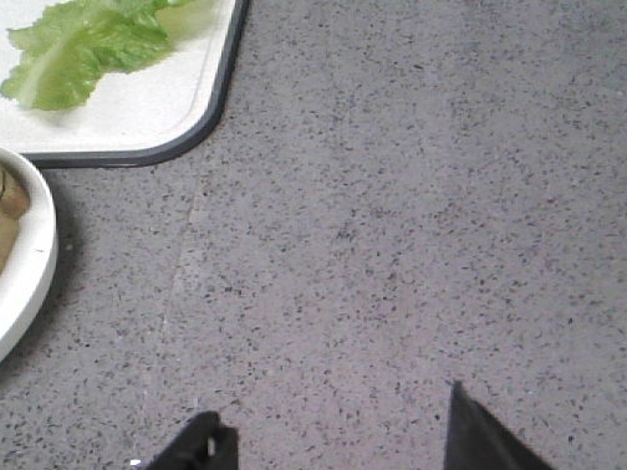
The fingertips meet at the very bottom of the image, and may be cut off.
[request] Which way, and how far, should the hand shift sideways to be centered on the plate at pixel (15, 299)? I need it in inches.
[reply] left by 6.2 inches
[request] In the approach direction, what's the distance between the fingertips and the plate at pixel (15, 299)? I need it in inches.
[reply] 7.2 inches
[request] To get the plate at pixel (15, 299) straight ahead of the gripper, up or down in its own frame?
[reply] down
